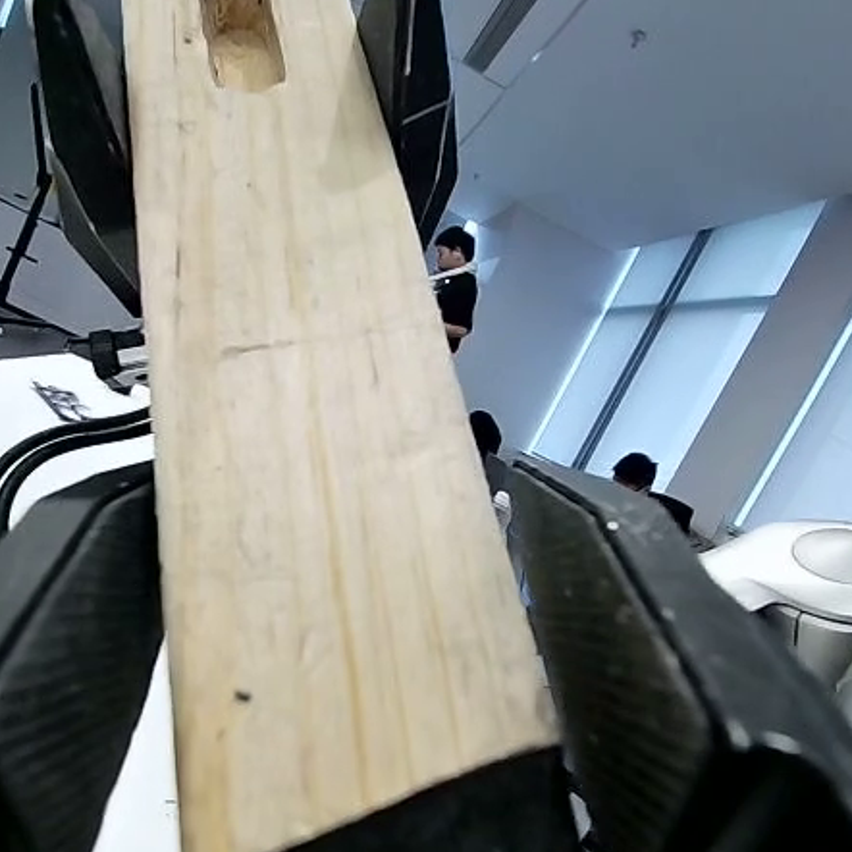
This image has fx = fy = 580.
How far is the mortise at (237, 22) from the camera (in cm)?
11.4
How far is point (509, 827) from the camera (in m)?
0.068
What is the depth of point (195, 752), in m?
0.068
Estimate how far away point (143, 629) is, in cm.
7.1
